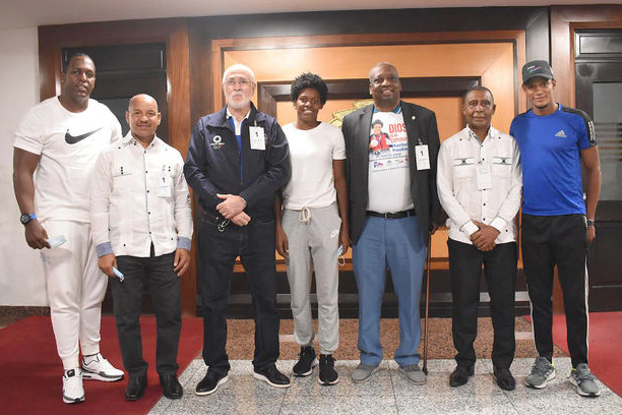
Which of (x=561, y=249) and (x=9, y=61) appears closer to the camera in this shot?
(x=561, y=249)

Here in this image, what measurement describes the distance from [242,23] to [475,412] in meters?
3.74

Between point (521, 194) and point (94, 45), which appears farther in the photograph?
point (94, 45)

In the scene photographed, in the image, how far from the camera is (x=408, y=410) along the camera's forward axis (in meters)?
2.29

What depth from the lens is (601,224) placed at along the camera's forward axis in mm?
4111

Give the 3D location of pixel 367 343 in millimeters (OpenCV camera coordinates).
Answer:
(353, 849, 2672)

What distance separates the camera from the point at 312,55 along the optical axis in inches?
162

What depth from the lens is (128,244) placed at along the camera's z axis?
2387 millimetres

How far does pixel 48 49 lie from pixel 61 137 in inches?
93.1

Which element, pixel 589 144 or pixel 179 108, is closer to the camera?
pixel 589 144

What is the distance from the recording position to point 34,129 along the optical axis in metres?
2.54

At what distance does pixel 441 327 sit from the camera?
3809 millimetres

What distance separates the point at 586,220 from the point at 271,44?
305 cm

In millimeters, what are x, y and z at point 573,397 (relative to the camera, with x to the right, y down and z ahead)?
(1480, 1068, 2404)

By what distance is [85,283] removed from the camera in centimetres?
266

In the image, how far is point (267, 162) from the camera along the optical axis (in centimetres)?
253

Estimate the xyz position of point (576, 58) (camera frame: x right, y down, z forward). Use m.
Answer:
(2.52, -1.41, 4.05)

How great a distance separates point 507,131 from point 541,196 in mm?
1838

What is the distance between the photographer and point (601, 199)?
4107 millimetres

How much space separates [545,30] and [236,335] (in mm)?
3987

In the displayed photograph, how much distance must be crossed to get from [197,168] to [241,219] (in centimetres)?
40
